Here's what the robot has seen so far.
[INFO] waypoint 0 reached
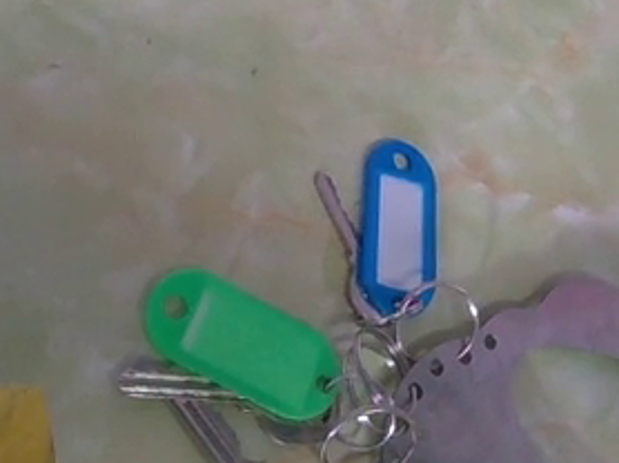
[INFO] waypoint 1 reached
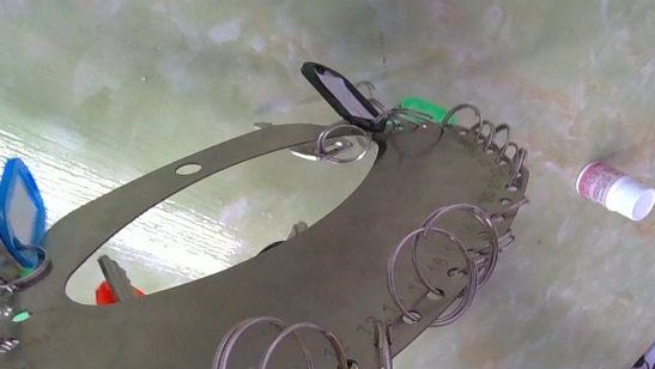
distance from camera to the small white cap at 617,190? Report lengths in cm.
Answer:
33.8
